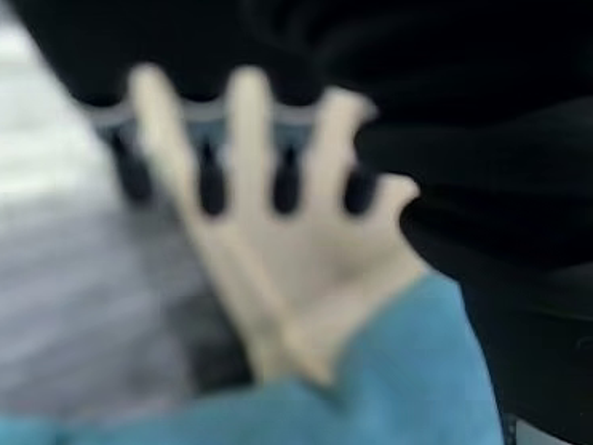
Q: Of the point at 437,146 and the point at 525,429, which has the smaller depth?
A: the point at 437,146
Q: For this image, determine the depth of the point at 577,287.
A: 6.9 centimeters
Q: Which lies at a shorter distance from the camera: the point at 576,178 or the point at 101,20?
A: the point at 576,178
